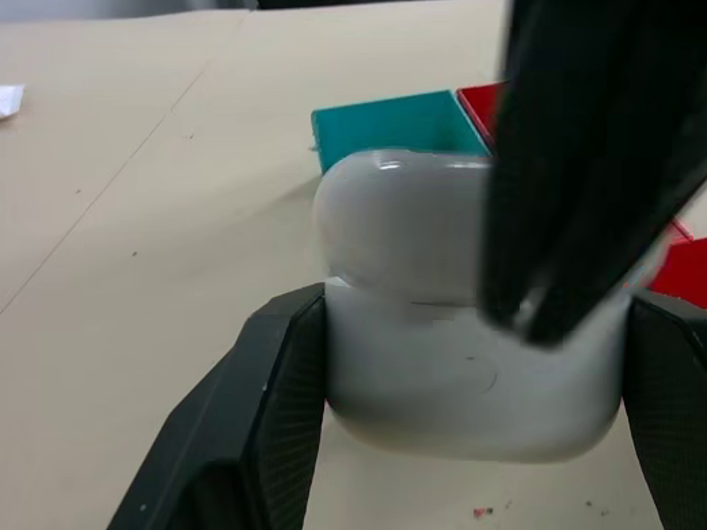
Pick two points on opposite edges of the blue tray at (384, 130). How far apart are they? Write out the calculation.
Real size ≈ 8.3 cm
Endpoints: (315, 138), (472, 122)
Size in the image = sqrt((472 - 315)^2 + (138 - 122)^2) = 158 px
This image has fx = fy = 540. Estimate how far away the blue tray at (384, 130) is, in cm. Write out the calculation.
Distance = focal length * real size / size in the image = 540 * 8.3 / 158 = 28.4 cm
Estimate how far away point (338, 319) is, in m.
0.087
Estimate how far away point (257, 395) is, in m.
0.064
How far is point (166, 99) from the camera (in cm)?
41.2
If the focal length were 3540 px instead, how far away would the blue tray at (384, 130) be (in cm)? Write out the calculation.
Distance = focal length * real size / size in the image = 3540 * 8.3 / 158 = 186.0 cm
